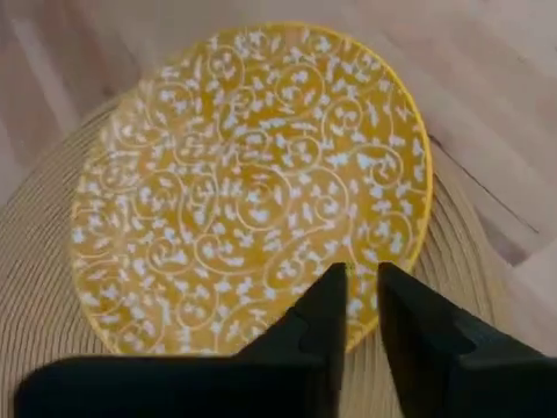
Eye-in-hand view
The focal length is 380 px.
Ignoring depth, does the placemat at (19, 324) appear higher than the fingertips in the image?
No.
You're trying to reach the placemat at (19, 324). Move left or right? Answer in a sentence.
The side of the gripper that the placemat at (19, 324) is on is the left.
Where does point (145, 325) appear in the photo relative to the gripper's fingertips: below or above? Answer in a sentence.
Point (145, 325) appears below the gripper's fingertips in the photo.
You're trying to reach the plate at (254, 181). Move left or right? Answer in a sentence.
The side of the gripper that the plate at (254, 181) is on is the left.
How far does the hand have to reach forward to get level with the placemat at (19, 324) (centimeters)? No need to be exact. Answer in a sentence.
In the gripper's forward direction, the gap from the tips to the placemat at (19, 324) measures 10 cm.
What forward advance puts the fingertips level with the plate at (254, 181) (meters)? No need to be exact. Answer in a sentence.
The fingertips would come level with the plate at (254, 181) after a forward move of 0.12 m.
